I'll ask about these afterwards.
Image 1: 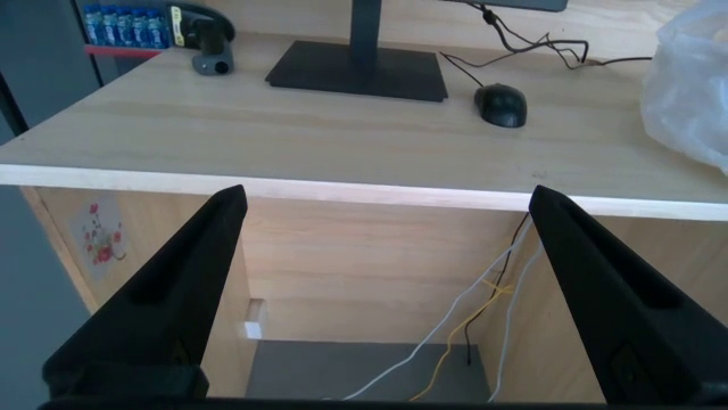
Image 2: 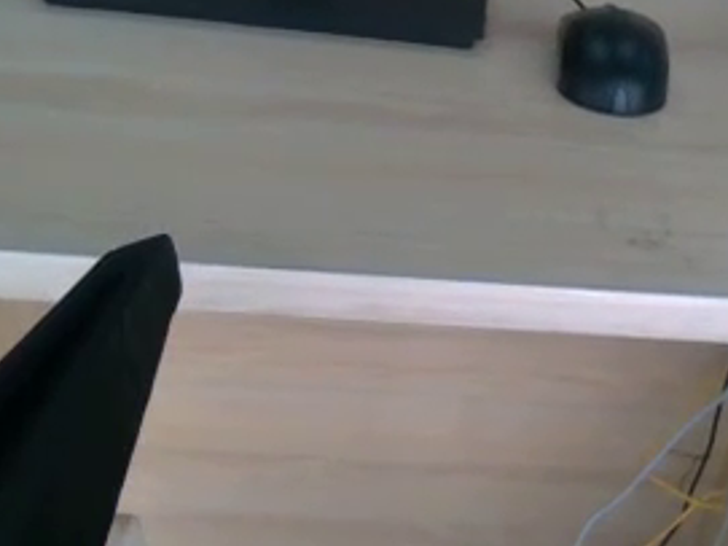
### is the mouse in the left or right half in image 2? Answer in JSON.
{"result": "right"}

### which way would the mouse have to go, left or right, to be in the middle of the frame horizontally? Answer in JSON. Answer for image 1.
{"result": "left"}

